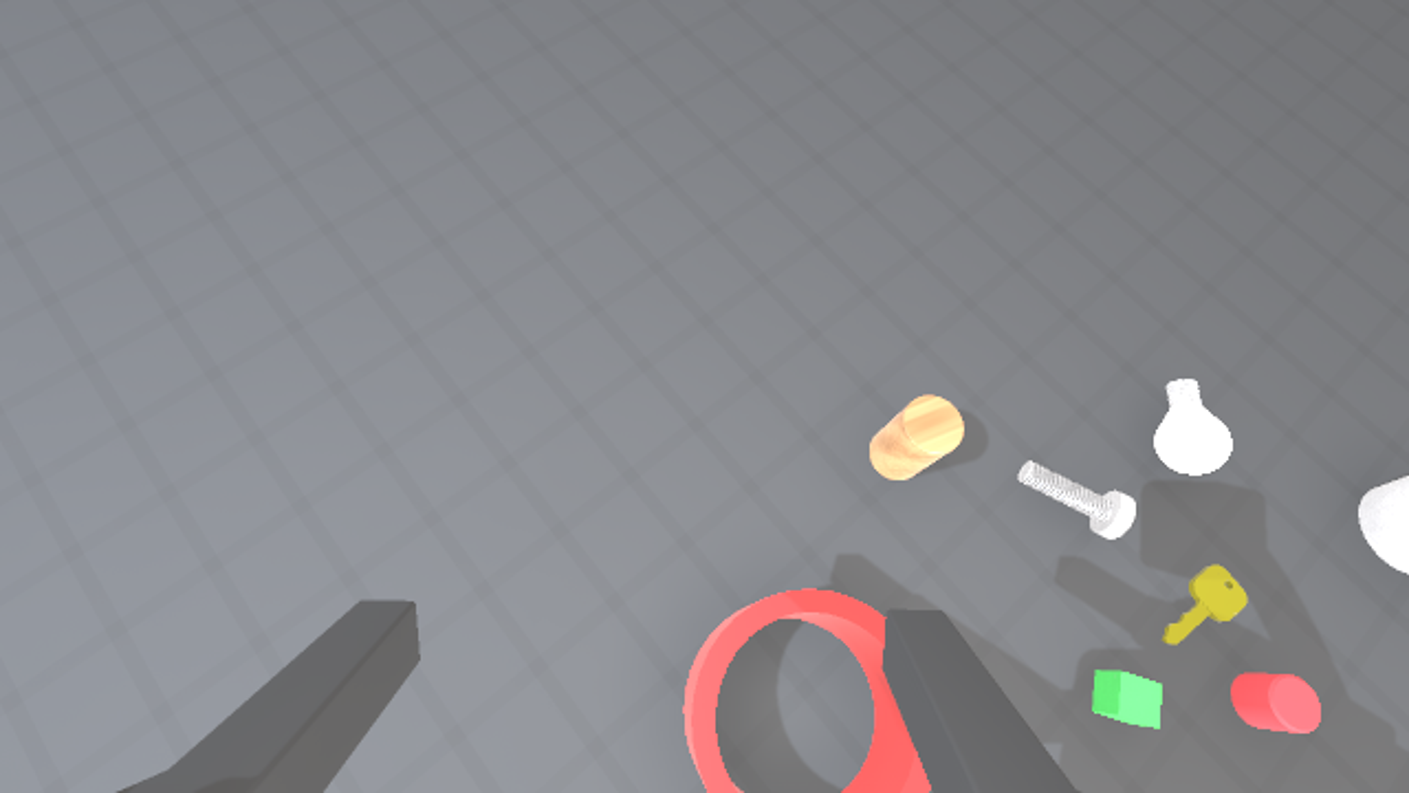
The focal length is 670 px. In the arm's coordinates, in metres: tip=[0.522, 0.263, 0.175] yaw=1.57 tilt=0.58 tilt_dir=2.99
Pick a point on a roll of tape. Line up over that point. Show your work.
Roll of tape: at (861, 637)
Going straight down, the gripper lands at: (645, 646)
Offset right in the picture ≈ 0.089 m
Offset up in the picture ≈ 0.004 m
Picture right, in the arm's axes = (cos(yaw), sin(yaw)) = (cos(1.57), sin(1.57)) = (0.001, 1.000)
Picture up, in the arm's axes = (-sin(yaw), cos(yaw)) = (-1.000, 0.001)
Move = offset right × picture right + offset up × picture up = 0.089 × (0.001, 1.000) + 0.004 × (-1.000, 0.001) = (-0.004, 0.089) m
New position = tip + move = (0.522, 0.263) + (-0.004, 0.089) = (0.518, 0.352) m
Length of the move = √((-0.004)² + 0.089²) = 0.089 m
Lined up before the move (within 0.02 m)? 0.089 ≥ 0.02, so no
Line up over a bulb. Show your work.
Bulb: at (1192, 432)
Going straight down, the gripper lands at: (645, 646)
Offset right in the picture ≈ 0.262 m
Offset up in the picture ≈ 0.100 m
Picture right, in the arm's axes = (cos(yaw), sin(yaw)) = (cos(1.57), sin(1.57)) = (0.001, 1.000)
Picture up, in the arm's axes = (-sin(yaw), cos(yaw)) = (-1.000, 0.001)
Move = offset right × picture right + offset up × picture up = 0.262 × (0.001, 1.000) + 0.100 × (-1.000, 0.001) = (-0.100, 0.262) m
New position = tip + move = (0.522, 0.263) + (-0.100, 0.262) = (0.422, 0.525) m
Length of the move = √((-0.100)² + 0.262²) = 0.280 m
Lined up before the move (within 0.02 m)? 0.280 ≥ 0.02, so no
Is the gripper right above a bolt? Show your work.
Bolt: at (1099, 509)
Going straight down, the gripper lands at: (645, 646)
Offset right in the picture ≈ 0.215 m
Offset up in the picture ≈ 0.063 m
Picture right, in the arm's axes = (cos(yaw), sin(yaw)) = (cos(1.57), sin(1.57)) = (0.001, 1.000)
Picture up, in the arm's axes = (-sin(yaw), cos(yaw)) = (-1.000, 0.001)
Move = offset right × picture right + offset up × picture up = 0.215 × (0.001, 1.000) + 0.063 × (-1.000, 0.001) = (-0.063, 0.215) m
New position = tip + move = (0.522, 0.263) + (-0.063, 0.215) = (0.459, 0.478) m
Length of the move = √((-0.063)² + 0.215²) = 0.224 m
Lined up (within 0.02 m)? 0.224 ≥ 0.02, so no
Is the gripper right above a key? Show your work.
Key: at (1207, 602)
Going straight down, the gripper lands at: (645, 646)
Offset right in the picture ≈ 0.270 m
Offset up in the picture ≈ 0.023 m
Picture right, in the arm's axes = (cos(yaw), sin(yaw)) = (cos(1.57), sin(1.57)) = (0.001, 1.000)
Picture up, in the arm's axes = (-sin(yaw), cos(yaw)) = (-1.000, 0.001)
Move = offset right × picture right + offset up × picture up = 0.270 × (0.001, 1.000) + 0.023 × (-1.000, 0.001) = (-0.023, 0.270) m
New position = tip + move = (0.522, 0.263) + (-0.023, 0.270) = (0.499, 0.533) m
Length of the move = √((-0.023)² + 0.270²) = 0.271 m
Lined up (within 0.02 m)? 0.271 ≥ 0.02, so no
